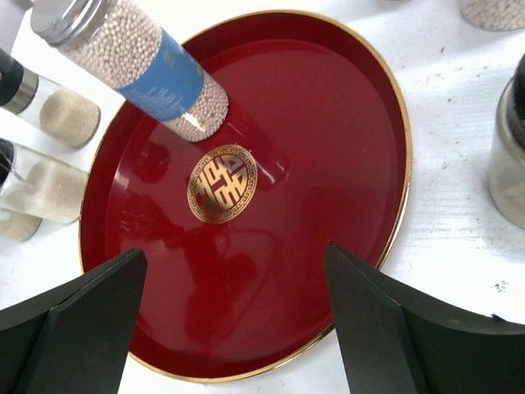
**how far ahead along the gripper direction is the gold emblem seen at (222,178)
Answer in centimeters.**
Around 13.4 centimeters forward.

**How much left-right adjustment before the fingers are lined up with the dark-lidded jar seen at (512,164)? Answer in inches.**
Around 4.4 inches to the right.

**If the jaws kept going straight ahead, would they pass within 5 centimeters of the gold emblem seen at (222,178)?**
nope

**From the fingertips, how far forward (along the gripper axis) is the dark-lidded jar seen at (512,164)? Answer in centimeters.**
About 2.2 centimeters, forward only.

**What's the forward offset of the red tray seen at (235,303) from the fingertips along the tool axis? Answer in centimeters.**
Estimated 3.5 centimeters.

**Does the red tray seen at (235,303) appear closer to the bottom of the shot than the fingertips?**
Yep.

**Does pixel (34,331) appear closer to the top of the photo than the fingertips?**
Nope.

